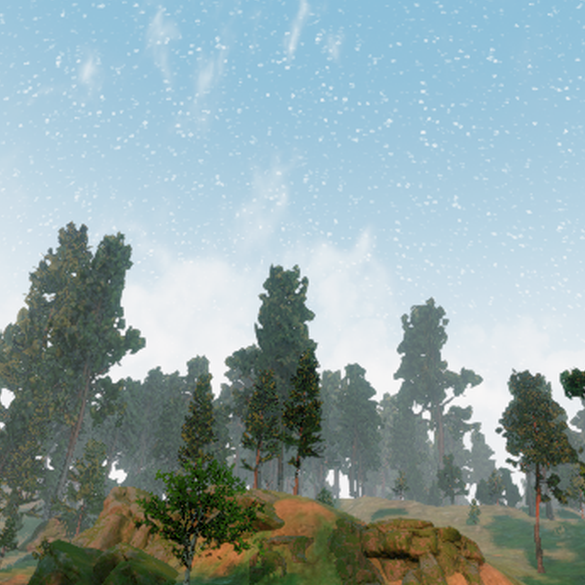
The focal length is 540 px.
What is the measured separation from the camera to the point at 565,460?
70572 millimetres

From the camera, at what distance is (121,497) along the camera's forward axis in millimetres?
65300

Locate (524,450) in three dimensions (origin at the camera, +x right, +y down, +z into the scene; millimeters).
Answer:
(27595, 19664, 72832)

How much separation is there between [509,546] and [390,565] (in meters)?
44.2

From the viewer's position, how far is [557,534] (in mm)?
85474

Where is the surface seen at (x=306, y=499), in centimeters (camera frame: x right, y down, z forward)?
(62, 2058, 5471)

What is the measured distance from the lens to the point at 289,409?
6232cm

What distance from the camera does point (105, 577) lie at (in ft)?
151

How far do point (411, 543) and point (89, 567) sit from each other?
1117 inches

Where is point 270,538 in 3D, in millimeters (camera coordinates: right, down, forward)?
(-2590, 22105, 48979)

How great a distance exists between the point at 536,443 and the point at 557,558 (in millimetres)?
16504

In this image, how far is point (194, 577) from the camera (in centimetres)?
4671

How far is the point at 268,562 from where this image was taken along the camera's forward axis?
152 ft

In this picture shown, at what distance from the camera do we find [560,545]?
8126 centimetres

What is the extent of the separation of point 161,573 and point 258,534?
9.24 metres

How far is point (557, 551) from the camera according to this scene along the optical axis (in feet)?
258
